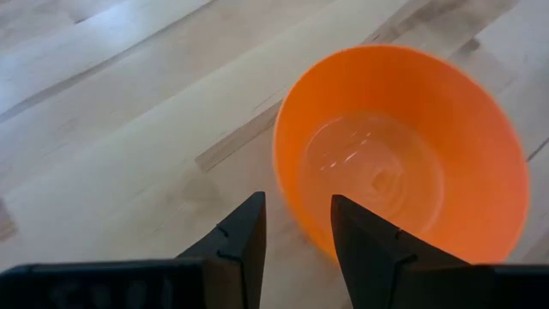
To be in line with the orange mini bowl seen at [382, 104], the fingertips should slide 6 cm right.
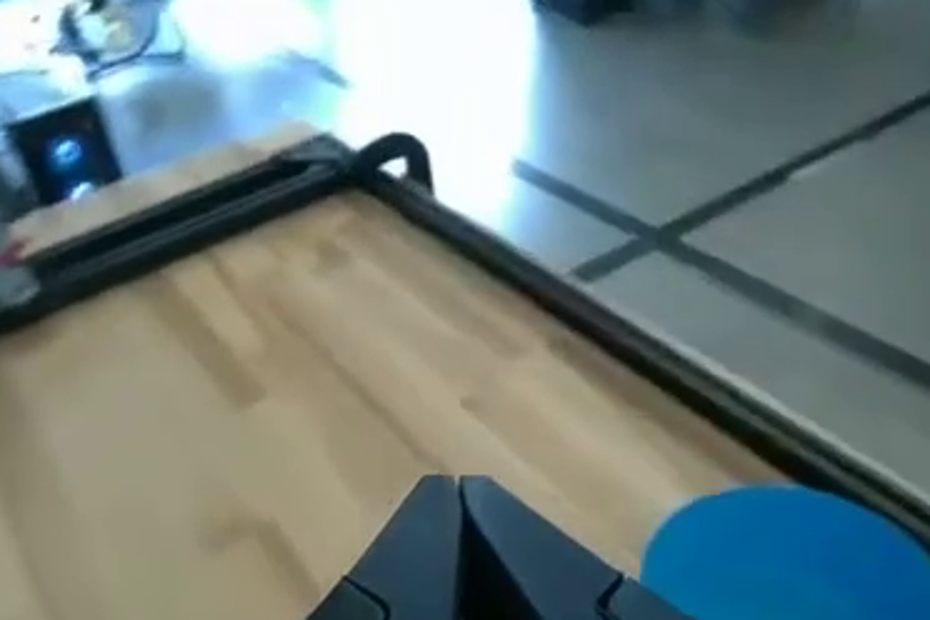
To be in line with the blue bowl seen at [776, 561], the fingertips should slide 16 cm right.
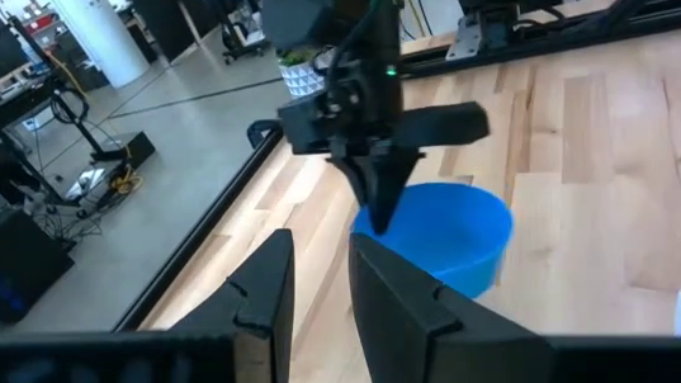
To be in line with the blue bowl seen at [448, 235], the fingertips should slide 13 cm right.
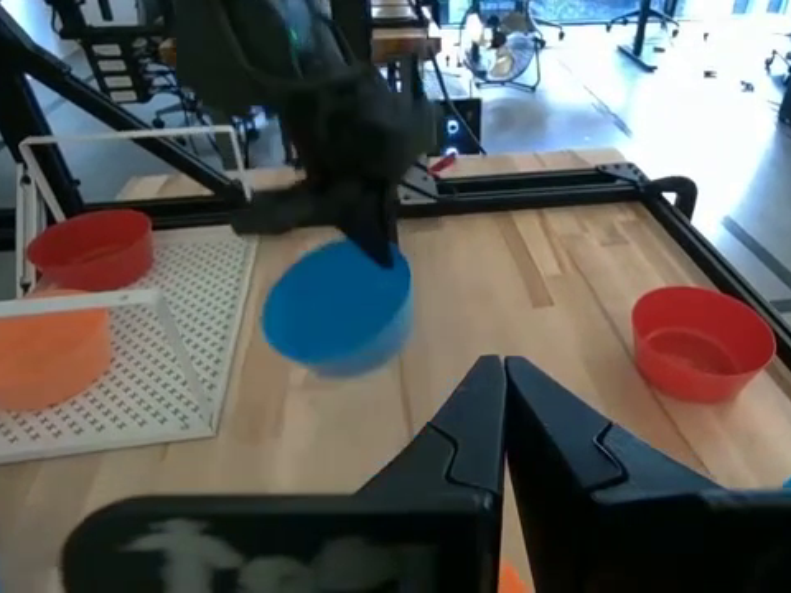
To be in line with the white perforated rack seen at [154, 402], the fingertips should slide 27 cm left.
